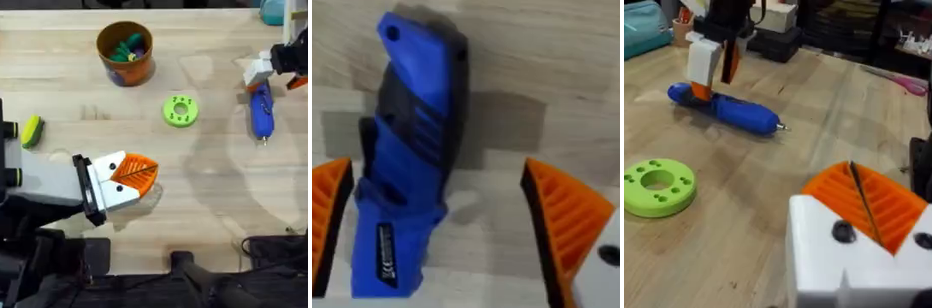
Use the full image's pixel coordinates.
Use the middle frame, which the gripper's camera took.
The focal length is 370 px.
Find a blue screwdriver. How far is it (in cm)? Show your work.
Location: (407, 156)
Edges: (363, 148), (453, 164)
Size in pixels = √((453 − 363)² + (164 − 148)²) = 91 px
True size ≈ 5.6 cm
Depth = focal length × true size / size in pixels = 370 × 5.6 / 91 = 22.8 cm
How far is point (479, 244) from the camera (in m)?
0.275
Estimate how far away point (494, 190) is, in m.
0.253
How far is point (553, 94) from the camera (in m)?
0.219
